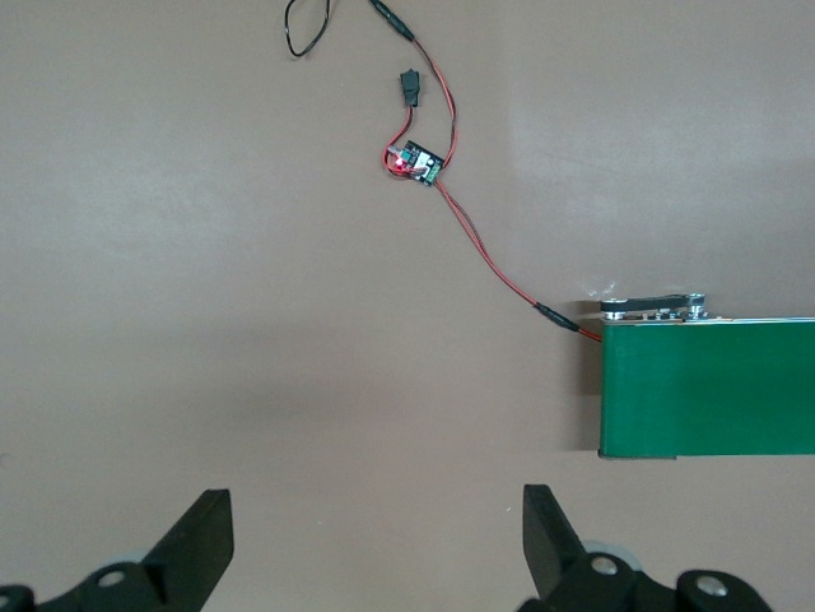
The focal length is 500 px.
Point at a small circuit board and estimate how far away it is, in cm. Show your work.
Location: (414, 156)
Endpoints: (400, 153), (437, 173)
Size in the image = √((437 − 400)² + (173 − 153)²) = 42 px
Real size ≈ 4.8 cm
Depth = focal length × real size / size in the image = 500 × 4.8 / 42 = 57.1 cm
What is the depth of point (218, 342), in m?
0.626
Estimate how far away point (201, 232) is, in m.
0.606
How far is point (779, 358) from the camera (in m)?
0.520
